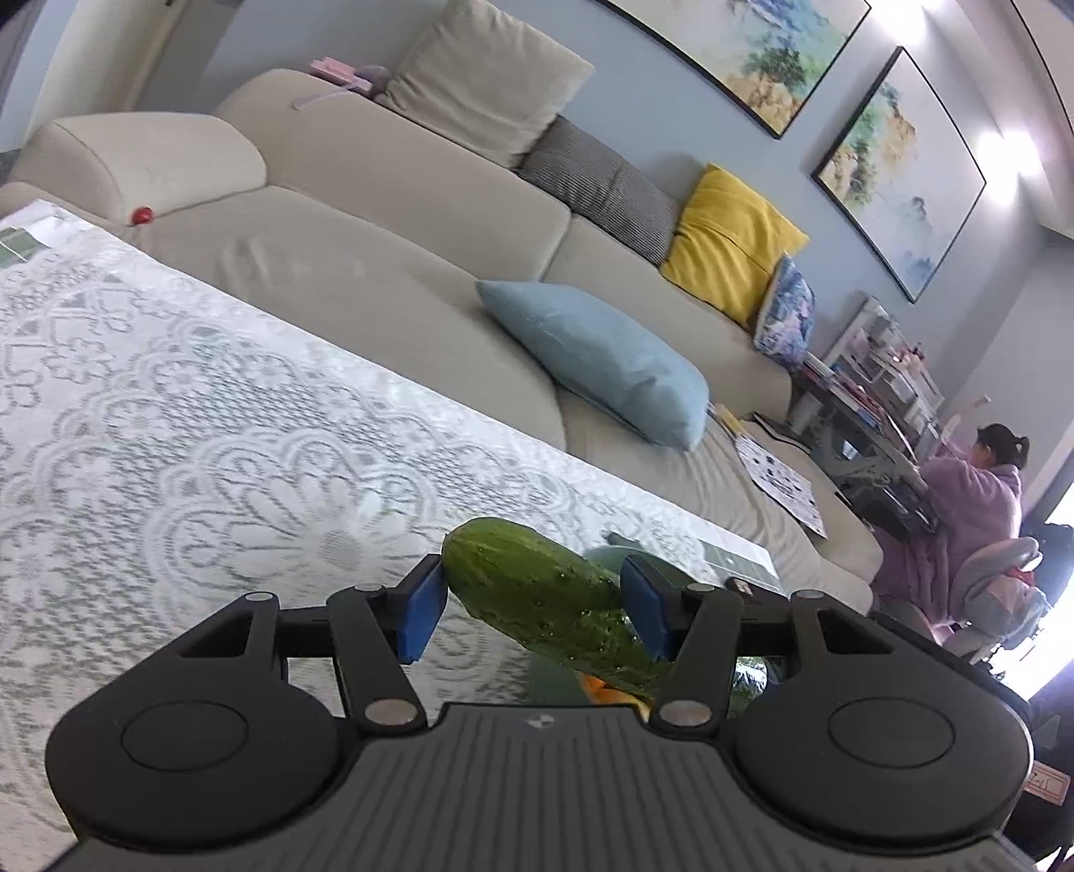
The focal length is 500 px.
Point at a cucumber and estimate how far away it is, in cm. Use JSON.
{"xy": [516, 579], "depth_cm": 14.5}
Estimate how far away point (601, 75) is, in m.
1.141
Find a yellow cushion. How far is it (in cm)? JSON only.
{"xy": [729, 243], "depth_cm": 134.0}
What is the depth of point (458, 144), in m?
1.109
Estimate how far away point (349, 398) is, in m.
0.456
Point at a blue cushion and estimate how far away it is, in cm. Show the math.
Position in the image: (595, 349)
Edges: (483, 281), (706, 420)
Apparent size = √((706 - 483)² + (420 - 281)²) = 263 px
Physical size ≈ 45.1 cm
Depth = focal length · physical size / apparent size = 500 · 45.1 / 263 = 85.7 cm
